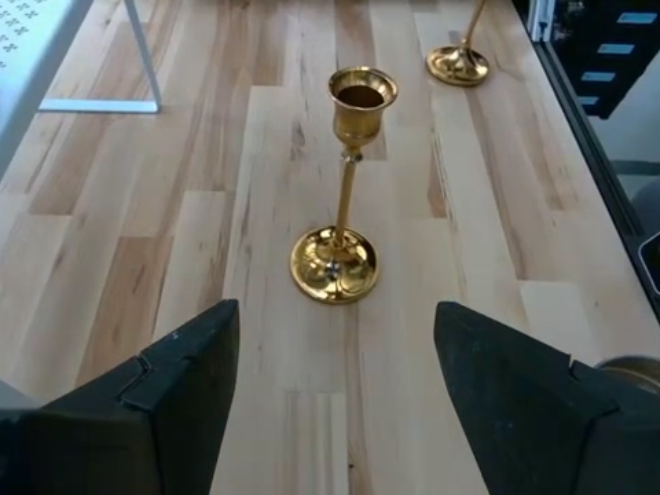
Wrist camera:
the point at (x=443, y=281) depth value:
0.34 meters
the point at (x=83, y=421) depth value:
0.04 meters
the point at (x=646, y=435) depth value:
0.05 meters
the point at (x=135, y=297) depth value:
0.31 meters
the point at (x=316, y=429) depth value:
0.27 meters
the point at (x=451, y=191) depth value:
0.39 meters
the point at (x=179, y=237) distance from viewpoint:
0.35 meters
